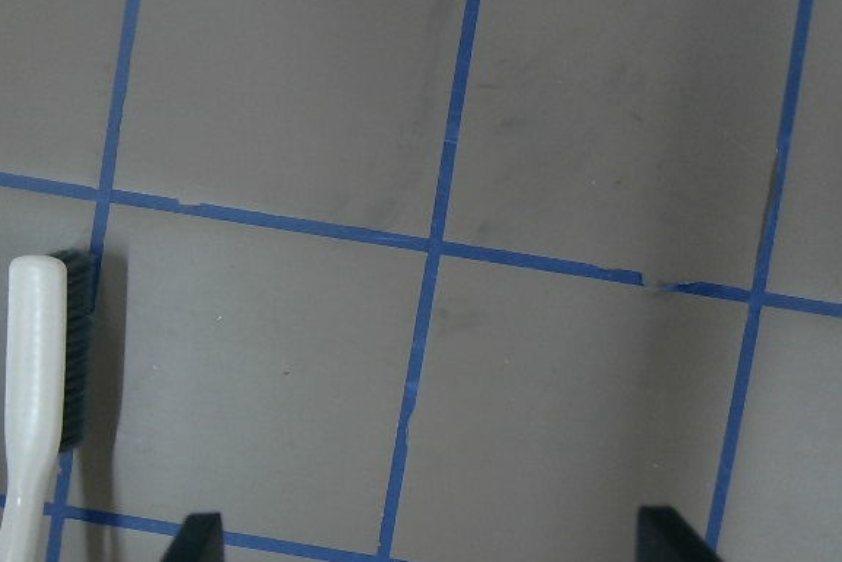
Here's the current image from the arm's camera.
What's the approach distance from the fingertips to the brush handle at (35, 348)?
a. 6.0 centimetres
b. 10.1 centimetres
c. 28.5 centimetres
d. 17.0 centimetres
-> c
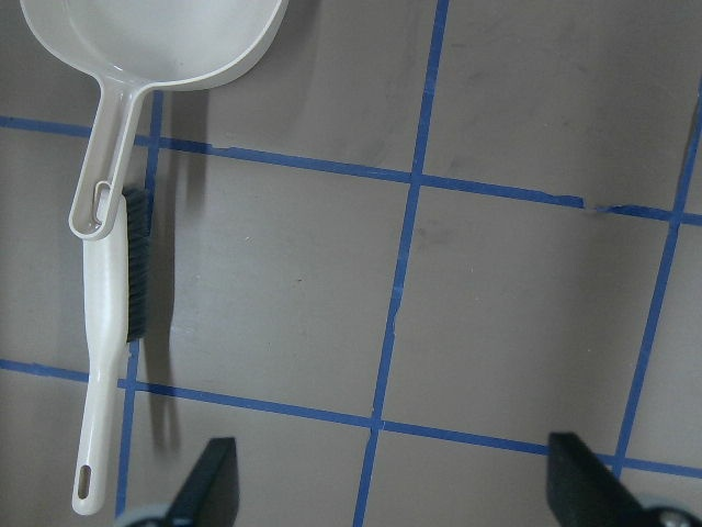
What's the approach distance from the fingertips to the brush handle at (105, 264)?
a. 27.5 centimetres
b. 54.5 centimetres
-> a
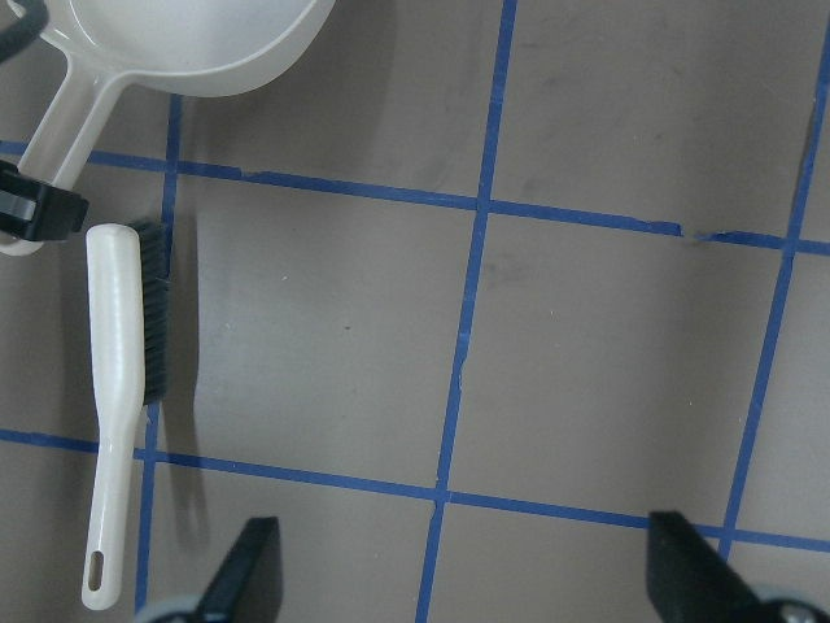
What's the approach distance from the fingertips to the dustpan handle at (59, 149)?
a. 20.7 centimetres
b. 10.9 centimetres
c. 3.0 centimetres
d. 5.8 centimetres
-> a
